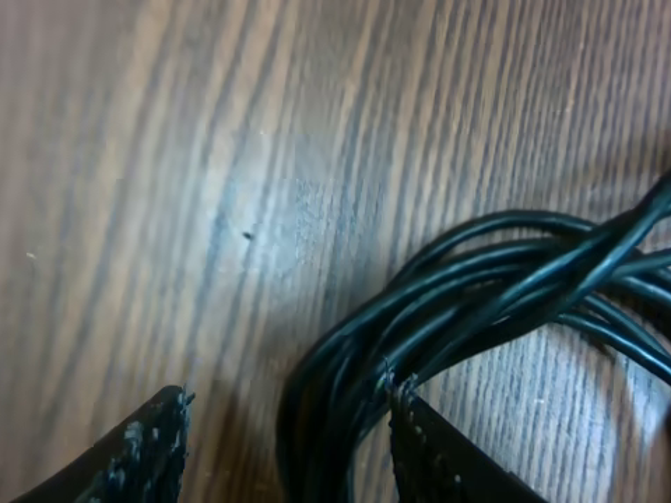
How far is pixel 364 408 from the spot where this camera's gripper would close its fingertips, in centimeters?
2.2

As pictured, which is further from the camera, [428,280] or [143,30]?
[143,30]

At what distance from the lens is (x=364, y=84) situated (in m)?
0.132

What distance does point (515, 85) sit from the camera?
13.3cm

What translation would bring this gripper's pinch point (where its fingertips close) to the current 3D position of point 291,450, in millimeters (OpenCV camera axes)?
(-2, 17, 20)

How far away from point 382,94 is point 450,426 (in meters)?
0.093

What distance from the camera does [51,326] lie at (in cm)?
12.3

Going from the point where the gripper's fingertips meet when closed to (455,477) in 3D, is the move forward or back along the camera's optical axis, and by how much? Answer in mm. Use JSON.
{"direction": "back", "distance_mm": 31}

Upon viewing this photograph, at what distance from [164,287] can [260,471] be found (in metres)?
0.057

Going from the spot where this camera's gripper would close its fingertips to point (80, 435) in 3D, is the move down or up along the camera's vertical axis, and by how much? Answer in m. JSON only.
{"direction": "down", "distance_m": 0.017}

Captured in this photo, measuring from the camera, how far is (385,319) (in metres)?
0.112

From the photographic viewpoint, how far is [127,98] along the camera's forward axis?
13.0cm

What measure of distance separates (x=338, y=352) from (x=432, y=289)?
0.090ft

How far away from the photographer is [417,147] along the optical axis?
0.131m

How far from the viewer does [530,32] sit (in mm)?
135

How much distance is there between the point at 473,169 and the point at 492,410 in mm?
65

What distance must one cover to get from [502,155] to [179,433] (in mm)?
109

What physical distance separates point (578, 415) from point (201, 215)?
115mm

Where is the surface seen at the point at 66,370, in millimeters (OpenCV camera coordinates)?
(-76, 34, 122)

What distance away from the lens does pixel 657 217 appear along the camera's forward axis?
0.102 meters

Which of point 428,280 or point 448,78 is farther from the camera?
point 448,78

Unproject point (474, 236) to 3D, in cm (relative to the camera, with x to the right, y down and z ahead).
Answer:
(3.7, -0.4, 12.7)

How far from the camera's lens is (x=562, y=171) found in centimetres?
13.1

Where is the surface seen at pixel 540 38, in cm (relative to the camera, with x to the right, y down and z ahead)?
(5.8, -6.1, 13.5)
